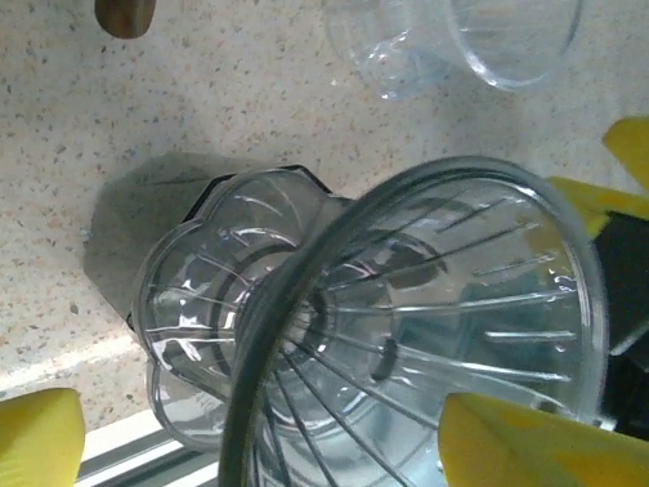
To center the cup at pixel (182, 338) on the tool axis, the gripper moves 0.023 m left and 0.022 m down.
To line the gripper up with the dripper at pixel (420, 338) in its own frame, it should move 0.048 m right and 0.023 m down.
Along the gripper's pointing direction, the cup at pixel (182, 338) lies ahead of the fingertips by 0.050 m.
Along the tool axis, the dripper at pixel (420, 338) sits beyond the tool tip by 0.053 m.
